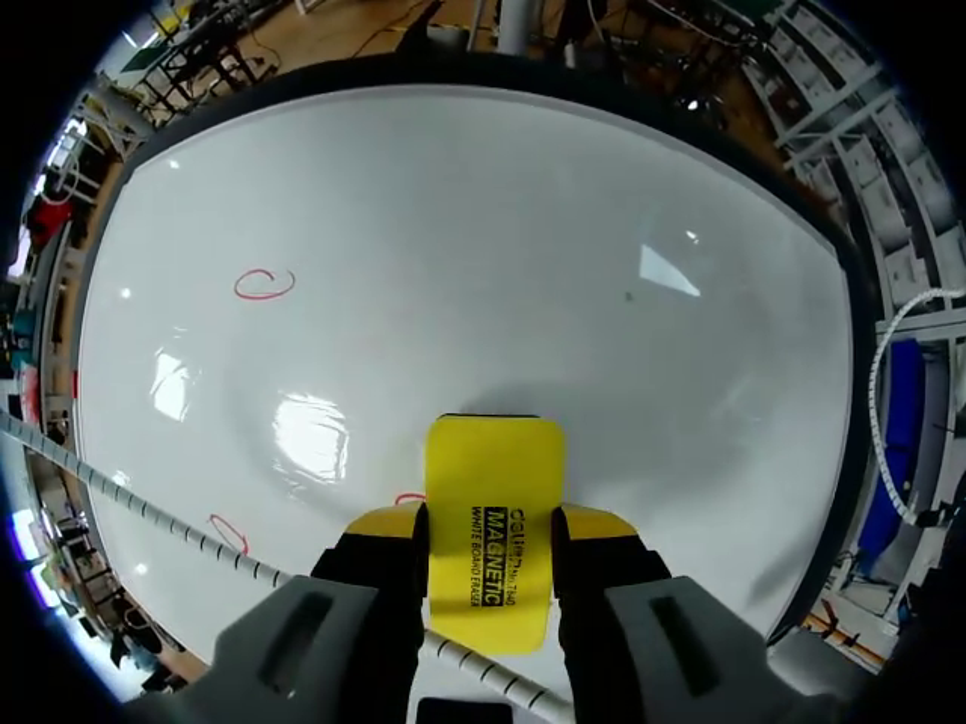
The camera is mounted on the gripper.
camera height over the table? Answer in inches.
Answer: 5.7 inches.
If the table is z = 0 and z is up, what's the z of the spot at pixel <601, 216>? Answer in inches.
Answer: 0.0 inches.
